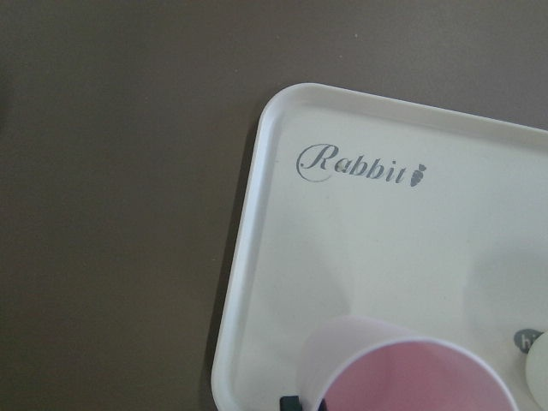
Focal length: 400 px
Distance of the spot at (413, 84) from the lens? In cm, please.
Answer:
28.1 cm
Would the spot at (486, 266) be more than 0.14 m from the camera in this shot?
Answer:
yes
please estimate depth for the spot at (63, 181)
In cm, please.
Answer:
25.2 cm
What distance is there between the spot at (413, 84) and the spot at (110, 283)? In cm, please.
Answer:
24.3 cm
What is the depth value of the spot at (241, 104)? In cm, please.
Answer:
26.9 cm
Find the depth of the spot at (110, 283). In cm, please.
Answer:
24.5 cm
